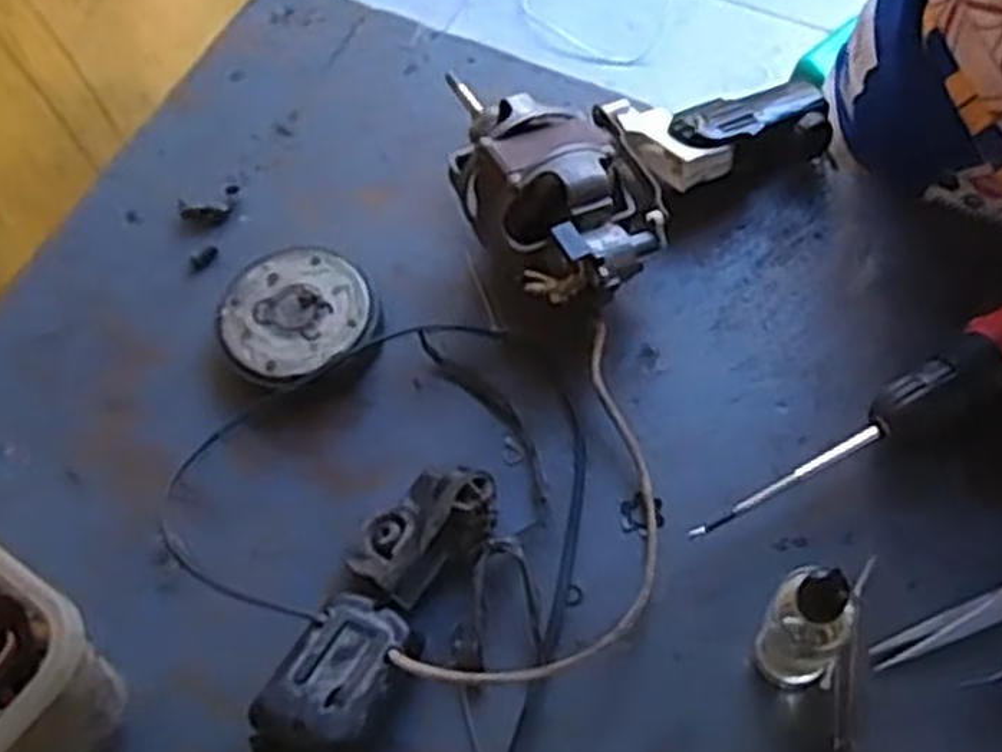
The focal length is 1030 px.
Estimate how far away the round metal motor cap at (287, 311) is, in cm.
63.5
